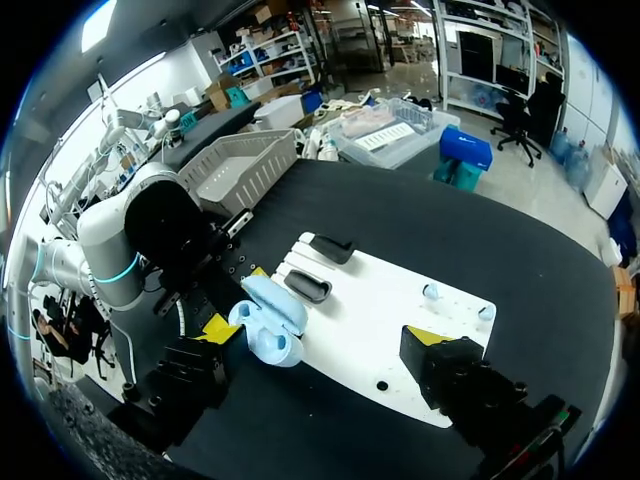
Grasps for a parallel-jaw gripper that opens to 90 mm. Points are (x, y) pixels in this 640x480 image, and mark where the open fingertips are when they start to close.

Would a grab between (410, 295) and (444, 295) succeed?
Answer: Yes

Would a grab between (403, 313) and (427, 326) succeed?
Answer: No

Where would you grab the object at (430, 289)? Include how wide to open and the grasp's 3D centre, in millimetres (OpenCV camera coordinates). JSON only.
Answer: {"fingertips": [[414, 291], [442, 308]], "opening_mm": 40, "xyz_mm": [119, 56, 217]}

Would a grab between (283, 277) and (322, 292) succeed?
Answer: No

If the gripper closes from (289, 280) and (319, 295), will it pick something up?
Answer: No

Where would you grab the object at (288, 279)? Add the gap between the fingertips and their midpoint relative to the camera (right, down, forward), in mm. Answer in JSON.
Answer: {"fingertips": [[301, 307], [321, 275]], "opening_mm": 48, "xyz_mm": [-16, 51, 261]}

